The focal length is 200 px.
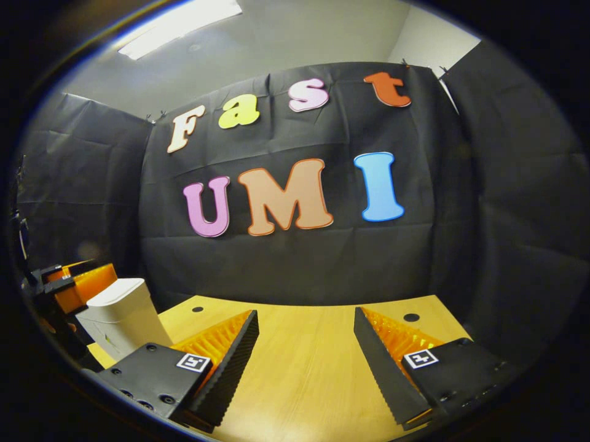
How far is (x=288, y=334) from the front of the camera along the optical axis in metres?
0.523

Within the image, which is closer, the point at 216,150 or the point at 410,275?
the point at 410,275

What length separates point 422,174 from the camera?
2.133 ft

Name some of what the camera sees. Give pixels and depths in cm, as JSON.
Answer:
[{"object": "smooth wooden table", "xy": [304, 380], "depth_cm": 30.5}]

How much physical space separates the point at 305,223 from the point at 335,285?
29.9cm

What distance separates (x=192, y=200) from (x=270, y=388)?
39.33 inches

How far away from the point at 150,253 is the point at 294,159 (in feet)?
3.666

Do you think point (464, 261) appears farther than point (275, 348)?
Yes

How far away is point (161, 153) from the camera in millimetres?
1126

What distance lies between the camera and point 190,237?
963 mm

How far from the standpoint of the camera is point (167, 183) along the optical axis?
1.061m

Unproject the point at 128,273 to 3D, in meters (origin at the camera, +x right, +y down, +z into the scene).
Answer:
(-1.101, 0.350, 0.947)

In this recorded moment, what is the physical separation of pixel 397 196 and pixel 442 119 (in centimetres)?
49.9

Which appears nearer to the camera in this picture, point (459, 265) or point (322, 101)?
point (459, 265)

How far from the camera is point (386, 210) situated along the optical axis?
69.5 centimetres

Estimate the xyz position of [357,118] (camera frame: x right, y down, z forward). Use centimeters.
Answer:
(26.1, -50.8, 73.9)

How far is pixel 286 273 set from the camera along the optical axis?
0.808 meters

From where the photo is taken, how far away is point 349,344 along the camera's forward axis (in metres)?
0.433
